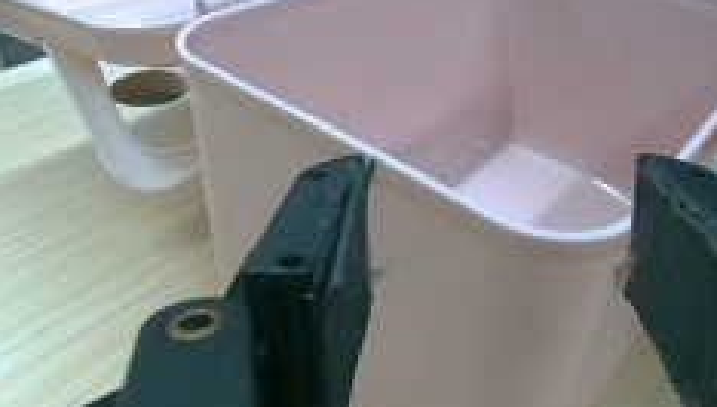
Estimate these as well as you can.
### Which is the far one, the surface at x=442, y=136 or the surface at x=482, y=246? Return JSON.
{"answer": "surface at x=442, y=136"}

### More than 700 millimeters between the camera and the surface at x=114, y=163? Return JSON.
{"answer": false}

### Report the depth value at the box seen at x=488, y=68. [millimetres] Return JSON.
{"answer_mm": 381}

